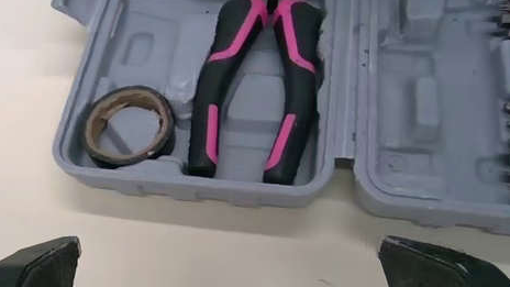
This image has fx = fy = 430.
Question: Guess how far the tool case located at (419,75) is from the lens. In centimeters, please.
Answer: Estimated at 19.0 cm.

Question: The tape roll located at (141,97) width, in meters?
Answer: Looks like 0.042 m.

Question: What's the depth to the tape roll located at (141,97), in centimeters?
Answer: It's roughly 20.3 cm from the lens.

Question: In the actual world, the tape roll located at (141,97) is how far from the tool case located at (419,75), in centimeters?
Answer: My estimate is 12.5 cm.

